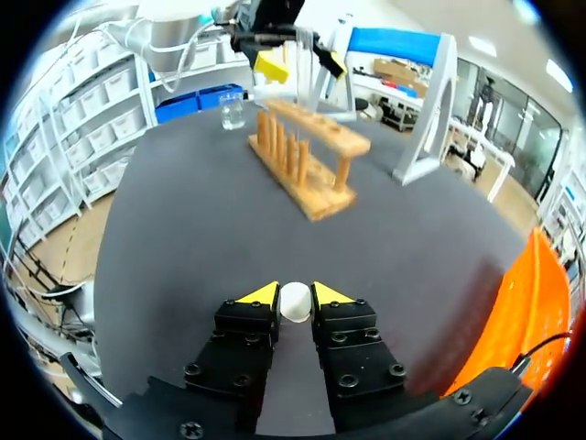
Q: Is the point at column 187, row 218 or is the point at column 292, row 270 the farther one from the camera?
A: The point at column 187, row 218
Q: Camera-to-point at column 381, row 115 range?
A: Approximately 268.5 centimeters
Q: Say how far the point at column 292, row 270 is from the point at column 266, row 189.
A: Approximately 12.6 centimeters
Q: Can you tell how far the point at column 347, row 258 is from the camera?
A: Approximately 18.6 centimeters
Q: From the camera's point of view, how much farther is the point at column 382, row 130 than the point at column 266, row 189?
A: Approximately 20.0 centimeters
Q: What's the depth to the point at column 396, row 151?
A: Approximately 36.5 centimeters
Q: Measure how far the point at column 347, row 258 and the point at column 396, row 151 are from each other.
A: Approximately 30.2 centimeters
